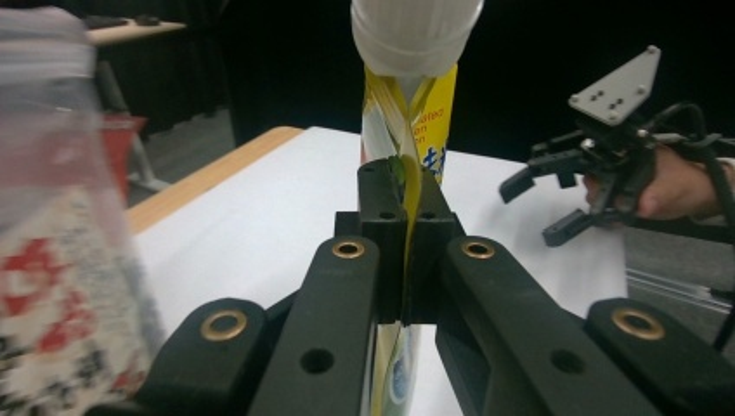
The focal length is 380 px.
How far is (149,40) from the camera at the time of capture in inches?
51.61

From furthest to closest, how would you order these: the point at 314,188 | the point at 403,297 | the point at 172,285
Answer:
the point at 314,188
the point at 172,285
the point at 403,297

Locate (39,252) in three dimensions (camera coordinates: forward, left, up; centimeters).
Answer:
(14.2, 12.4, -1.7)

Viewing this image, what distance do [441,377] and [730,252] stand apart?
165.4cm

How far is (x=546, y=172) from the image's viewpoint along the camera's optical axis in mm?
397

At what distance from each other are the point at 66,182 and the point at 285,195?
0.361 m

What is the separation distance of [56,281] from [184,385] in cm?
13.9

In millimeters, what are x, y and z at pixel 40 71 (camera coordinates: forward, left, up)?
(161, 141, 59)

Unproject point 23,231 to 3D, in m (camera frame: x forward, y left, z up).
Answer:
(0.137, 0.126, -0.009)

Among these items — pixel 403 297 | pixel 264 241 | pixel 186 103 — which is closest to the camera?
pixel 403 297

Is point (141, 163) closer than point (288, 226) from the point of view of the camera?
No

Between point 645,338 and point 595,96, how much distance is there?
1.154 feet

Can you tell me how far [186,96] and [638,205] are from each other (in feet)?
8.706

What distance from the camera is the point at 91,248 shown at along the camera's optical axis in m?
0.170

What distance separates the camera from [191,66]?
241.8cm

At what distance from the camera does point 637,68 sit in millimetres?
334

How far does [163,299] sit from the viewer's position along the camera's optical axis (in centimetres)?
36.3

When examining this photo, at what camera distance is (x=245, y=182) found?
0.556m

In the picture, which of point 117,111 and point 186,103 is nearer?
point 117,111

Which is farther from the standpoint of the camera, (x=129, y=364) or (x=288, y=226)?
(x=288, y=226)

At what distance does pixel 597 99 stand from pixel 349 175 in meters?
0.331

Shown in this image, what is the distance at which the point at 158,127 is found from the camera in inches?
92.72

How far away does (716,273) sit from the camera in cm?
126.5
